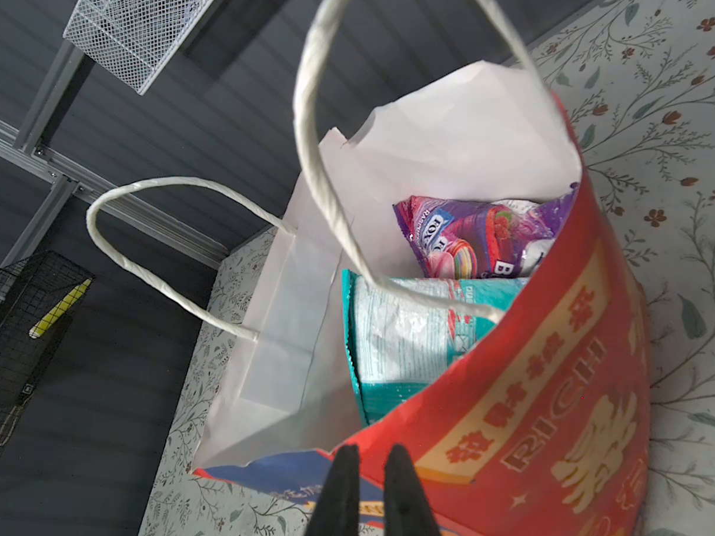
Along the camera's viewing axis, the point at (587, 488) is 17.0 cm out.
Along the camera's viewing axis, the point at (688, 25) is 38.9 cm out.
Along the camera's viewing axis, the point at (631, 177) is 37.3 cm out.
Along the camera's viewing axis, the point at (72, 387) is 78.1 cm out.
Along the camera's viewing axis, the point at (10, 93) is 71.1 cm out.
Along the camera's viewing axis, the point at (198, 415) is 81.1 cm out.
